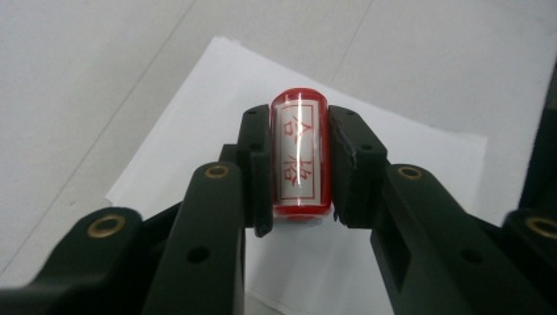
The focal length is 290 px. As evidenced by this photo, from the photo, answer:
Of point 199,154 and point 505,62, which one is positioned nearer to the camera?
point 199,154

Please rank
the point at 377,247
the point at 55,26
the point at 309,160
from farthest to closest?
the point at 55,26
the point at 309,160
the point at 377,247

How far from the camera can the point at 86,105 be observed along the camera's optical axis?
14.5 cm

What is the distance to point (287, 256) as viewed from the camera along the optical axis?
127mm

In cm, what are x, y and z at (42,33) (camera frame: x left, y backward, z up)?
(12.9, -15.5, 6.8)

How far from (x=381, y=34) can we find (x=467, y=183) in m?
0.092

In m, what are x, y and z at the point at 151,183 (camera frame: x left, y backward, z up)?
(0.060, -0.135, -0.012)

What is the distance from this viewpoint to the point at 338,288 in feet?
0.409

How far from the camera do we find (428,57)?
0.160m

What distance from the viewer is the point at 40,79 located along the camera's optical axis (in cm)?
14.8

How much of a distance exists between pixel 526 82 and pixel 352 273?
14.5 centimetres

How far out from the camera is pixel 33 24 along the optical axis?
0.513 ft

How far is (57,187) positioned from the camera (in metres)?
0.135

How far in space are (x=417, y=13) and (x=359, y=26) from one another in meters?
0.037

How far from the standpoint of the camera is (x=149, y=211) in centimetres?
13.1

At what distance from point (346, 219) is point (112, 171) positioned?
113 mm

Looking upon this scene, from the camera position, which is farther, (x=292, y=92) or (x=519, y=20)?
(x=519, y=20)
